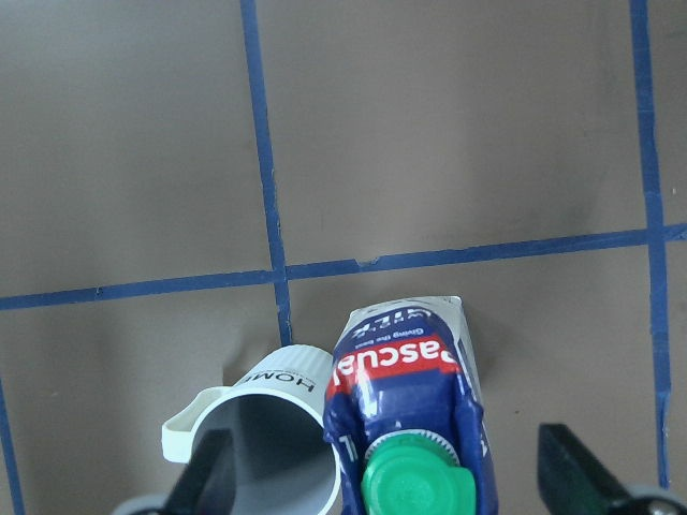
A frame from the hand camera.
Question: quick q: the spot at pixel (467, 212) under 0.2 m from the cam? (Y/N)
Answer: N.

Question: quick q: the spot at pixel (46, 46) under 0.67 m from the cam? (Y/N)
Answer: Y.

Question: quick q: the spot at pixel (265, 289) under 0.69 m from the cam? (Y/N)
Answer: Y.

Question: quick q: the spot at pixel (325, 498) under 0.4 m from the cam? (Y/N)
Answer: Y.

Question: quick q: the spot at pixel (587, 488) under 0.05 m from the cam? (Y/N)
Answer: N.

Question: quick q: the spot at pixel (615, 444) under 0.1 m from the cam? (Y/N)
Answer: N.

